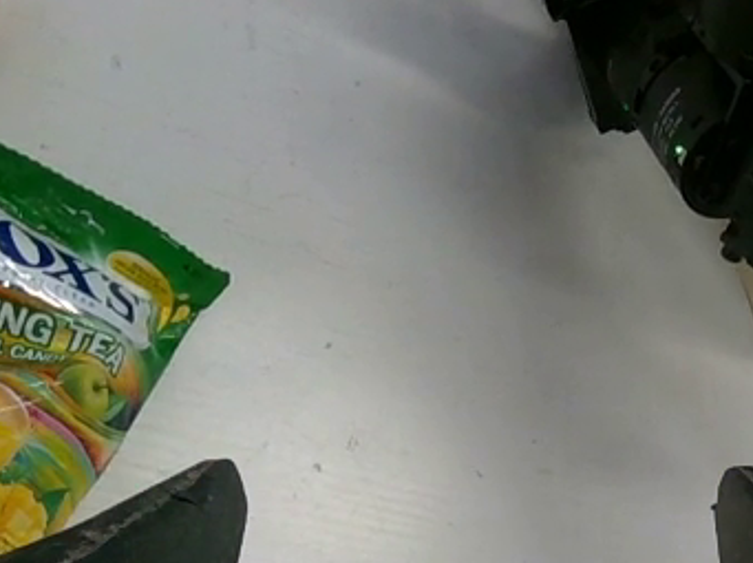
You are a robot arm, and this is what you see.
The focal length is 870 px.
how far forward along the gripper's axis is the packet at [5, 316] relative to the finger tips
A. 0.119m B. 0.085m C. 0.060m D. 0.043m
A
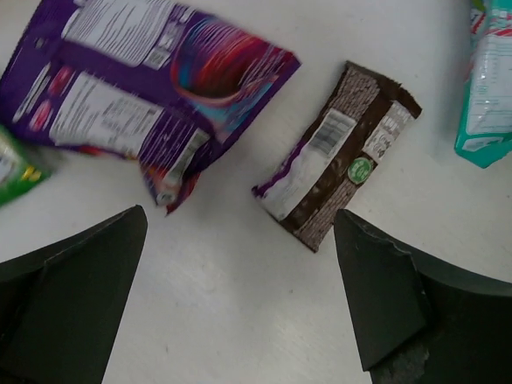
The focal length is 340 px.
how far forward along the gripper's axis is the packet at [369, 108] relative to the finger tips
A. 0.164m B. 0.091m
B
